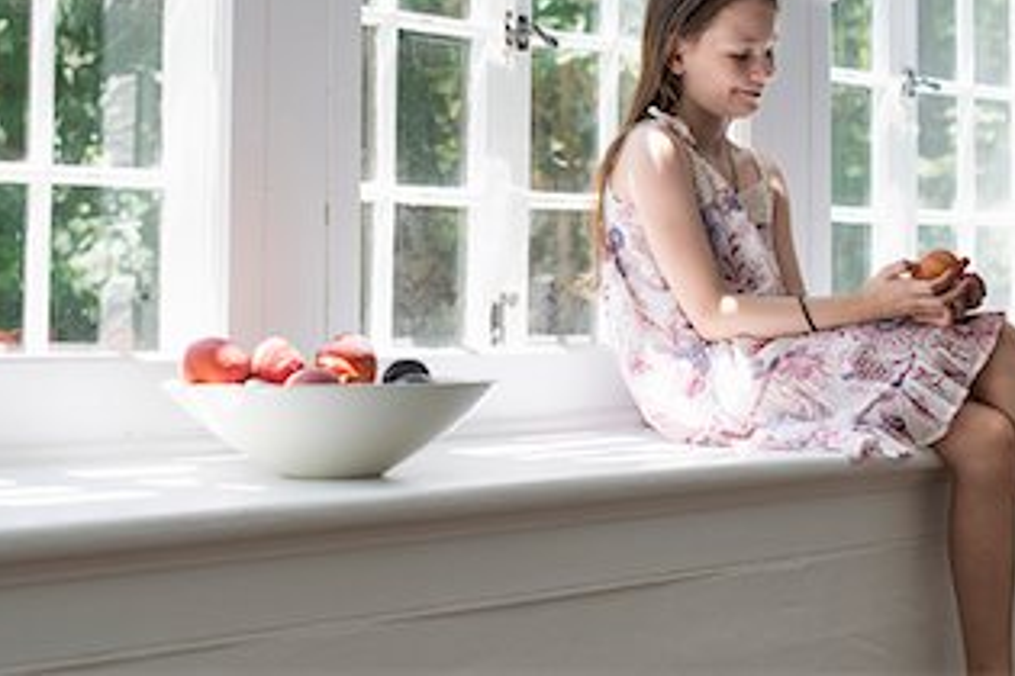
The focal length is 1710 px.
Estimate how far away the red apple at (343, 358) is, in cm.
195.1
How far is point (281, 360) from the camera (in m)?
1.92
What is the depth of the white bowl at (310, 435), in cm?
187.3
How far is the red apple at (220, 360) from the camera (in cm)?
191.0
